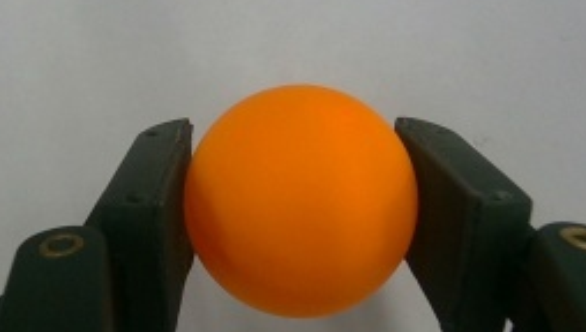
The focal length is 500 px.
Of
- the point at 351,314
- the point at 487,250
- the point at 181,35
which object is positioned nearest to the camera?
the point at 487,250

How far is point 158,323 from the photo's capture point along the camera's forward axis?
0.078 meters

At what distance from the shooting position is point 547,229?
7.6 centimetres

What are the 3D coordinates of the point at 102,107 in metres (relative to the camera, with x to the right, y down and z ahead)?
(-0.059, -0.018, 0.151)

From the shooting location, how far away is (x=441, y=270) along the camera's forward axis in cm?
8.6

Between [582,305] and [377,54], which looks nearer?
[582,305]

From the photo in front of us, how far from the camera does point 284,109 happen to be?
90 mm

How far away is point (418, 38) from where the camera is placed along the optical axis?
0.514 ft

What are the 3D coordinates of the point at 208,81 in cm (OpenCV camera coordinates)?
(-2.6, -2.6, 15.3)

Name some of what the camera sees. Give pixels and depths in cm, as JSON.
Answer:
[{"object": "orange ball", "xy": [301, 201], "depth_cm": 8.3}]

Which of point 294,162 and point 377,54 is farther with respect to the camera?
point 377,54

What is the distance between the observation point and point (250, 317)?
0.136 m

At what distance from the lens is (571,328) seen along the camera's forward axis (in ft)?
0.203

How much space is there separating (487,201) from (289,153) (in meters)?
0.031

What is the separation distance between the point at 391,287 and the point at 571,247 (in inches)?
2.76

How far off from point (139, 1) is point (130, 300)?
0.114m

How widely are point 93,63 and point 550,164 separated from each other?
0.140 m

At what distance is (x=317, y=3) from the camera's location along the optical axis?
16.0cm
